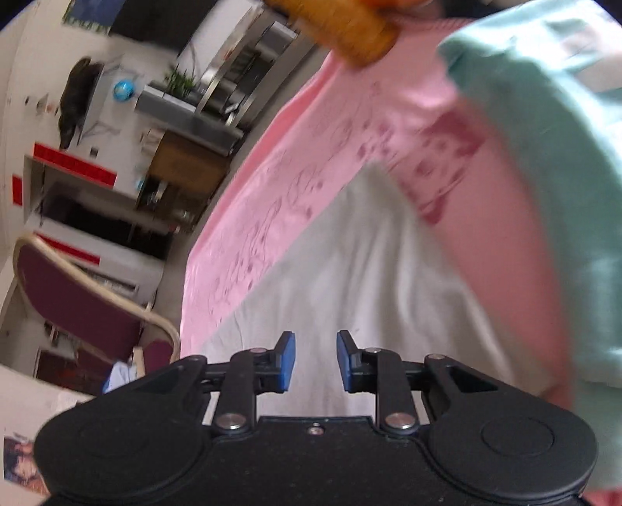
<question>Which lies at the greater depth: the spot at column 201, row 94 or the spot at column 230, row 228?</question>
<answer>The spot at column 201, row 94.</answer>
<question>Which lies at the greater depth: the spot at column 89, row 315 or the spot at column 166, row 383?</question>
<answer>The spot at column 89, row 315.</answer>
<question>Which lies at the greater depth: the spot at column 552, row 159 or the spot at column 92, row 339?</question>
<answer>The spot at column 92, row 339.</answer>
